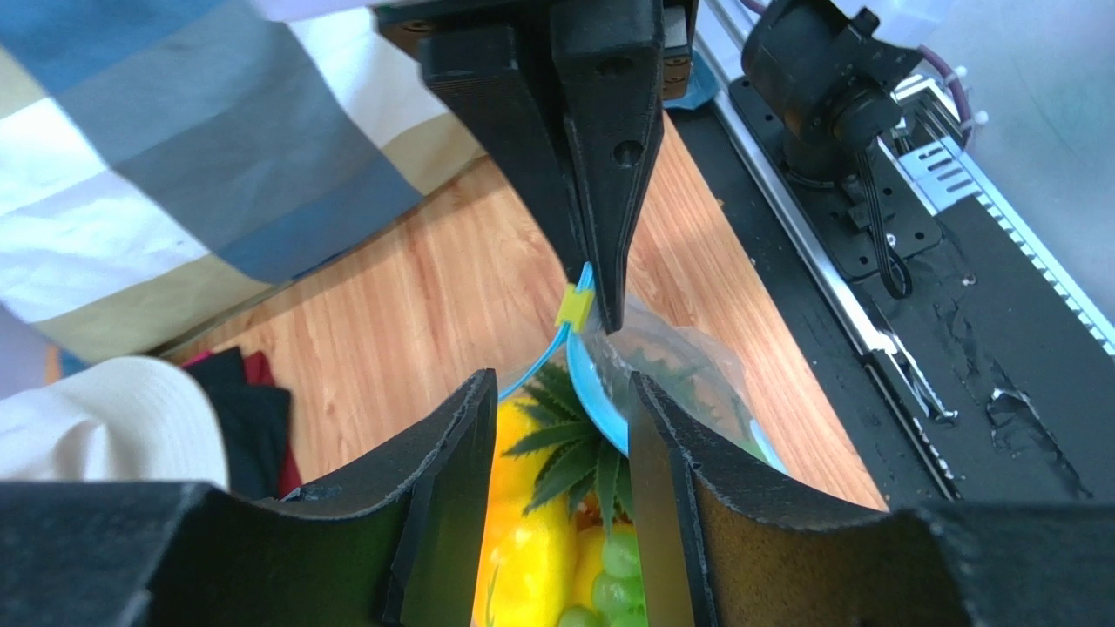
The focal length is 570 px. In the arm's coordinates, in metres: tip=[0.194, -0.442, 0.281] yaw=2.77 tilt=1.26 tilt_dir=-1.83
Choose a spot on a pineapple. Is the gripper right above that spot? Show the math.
Pineapple: at (586, 468)
Where the gripper would land: (597, 415)
Error right in the image ≈ -0.025 m
Error up in the image ≈ -0.009 m
Image right, in the arm's axes = (cos(yaw), sin(yaw)) = (cos(2.77), sin(2.77)) = (-0.932, 0.363)
Image up, in the arm's axes = (-sin(yaw), cos(yaw)) = (-0.363, -0.932)
Move = error right × image right + error up × image up = -0.025 × (-0.932, 0.363) + (-0.009) × (-0.363, -0.932) = (0.027, -0.001) m
Goal = tip + move = (0.194, -0.442) + (0.027, -0.001) = (0.221, -0.443) m
Distance to move = √(0.027² + (-0.001)²) = 0.027 m
Lined up (within 0.02 m)? 0.027 ≥ 0.02, so no
